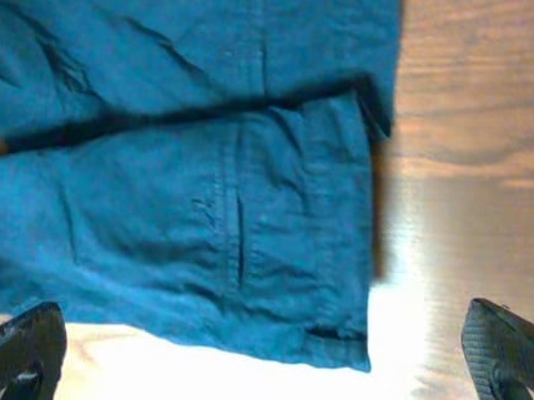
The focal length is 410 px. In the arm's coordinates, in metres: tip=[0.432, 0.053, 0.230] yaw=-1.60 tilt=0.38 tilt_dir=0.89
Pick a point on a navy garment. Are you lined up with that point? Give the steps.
Navy garment: at (177, 84)
Where the gripper would land: (349, 181)
Gap right in the picture ≈ -0.149 m
Gap up in the picture ≈ 0.069 m
Picture right, in the arm's axes = (cos(yaw), sin(yaw)) = (cos(-1.60), sin(-1.60)) = (-0.029, -1.000)
Picture up, in the arm's axes = (-sin(yaw), cos(yaw)) = (1.000, -0.029)
Move = gap right × picture right + gap up × picture up = -0.149 × (-0.029, -1.000) + 0.069 × (1.000, -0.029) = (0.073, 0.147) m
Target = tip + move = (0.432, 0.053) + (0.073, 0.147) = (0.505, 0.200) m
Length of the move = √(0.073² + 0.147²) = 0.164 m
Lined up (within 0.02 m)? 0.164 ≥ 0.02, so no
